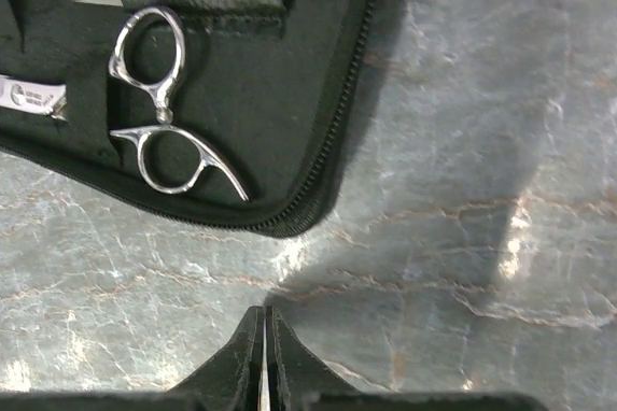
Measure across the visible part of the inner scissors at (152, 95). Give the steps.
Actual size ~ 5.4 cm
Edges: (125, 25), (189, 190)
Apparent size = sqrt((189 - 125)**2 + (190 - 25)**2) = 177 px
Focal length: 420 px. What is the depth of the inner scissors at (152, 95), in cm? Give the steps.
Distance from the camera = focal length * actual size / apparent size = 420 * 5.4 / 177 = 12.8 cm
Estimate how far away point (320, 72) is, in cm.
11.5
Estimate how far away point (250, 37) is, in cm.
12.0
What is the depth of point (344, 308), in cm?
14.1
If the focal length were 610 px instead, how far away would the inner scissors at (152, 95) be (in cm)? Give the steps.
Distance from the camera = focal length * actual size / apparent size = 610 * 5.4 / 177 = 18.6 cm
